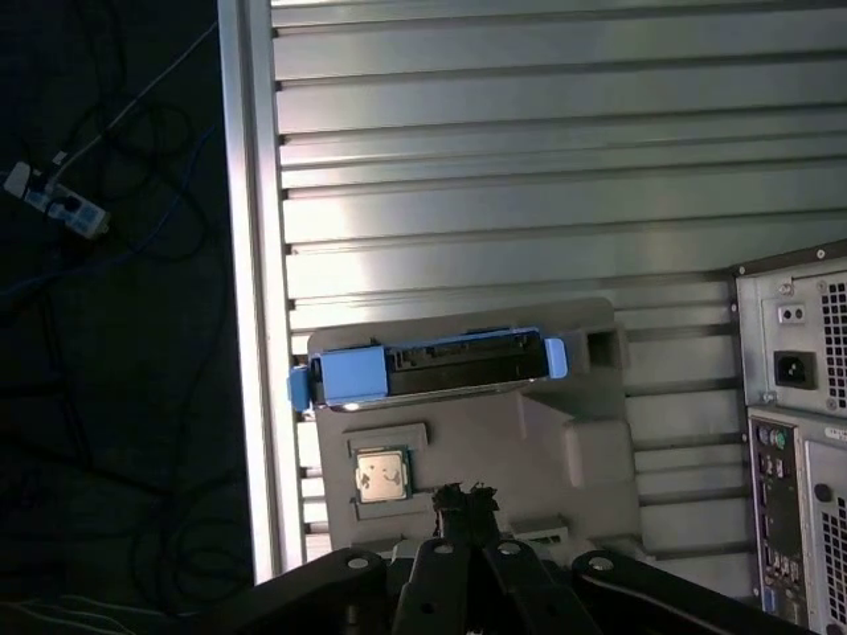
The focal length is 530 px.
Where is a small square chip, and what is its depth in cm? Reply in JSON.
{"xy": [380, 474], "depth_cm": 35.0}
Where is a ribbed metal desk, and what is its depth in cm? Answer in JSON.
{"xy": [530, 171], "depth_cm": 37.8}
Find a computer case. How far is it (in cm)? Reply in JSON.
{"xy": [794, 397], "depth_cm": 34.0}
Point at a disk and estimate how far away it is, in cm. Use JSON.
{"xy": [437, 371], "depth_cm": 21.8}
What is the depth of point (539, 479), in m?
0.367
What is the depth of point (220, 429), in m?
1.158
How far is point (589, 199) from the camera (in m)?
0.378
